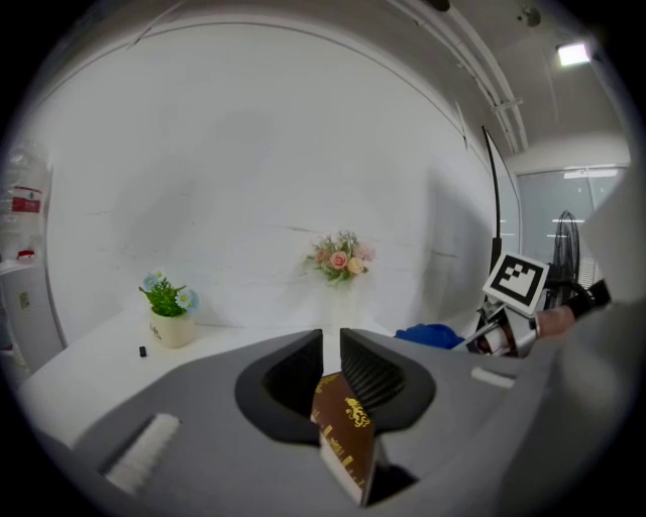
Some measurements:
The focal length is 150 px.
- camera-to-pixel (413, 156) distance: 22.7 in.
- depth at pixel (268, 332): 15.8 in.
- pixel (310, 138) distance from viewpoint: 16.4 in.
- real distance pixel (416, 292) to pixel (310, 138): 29.8 in.
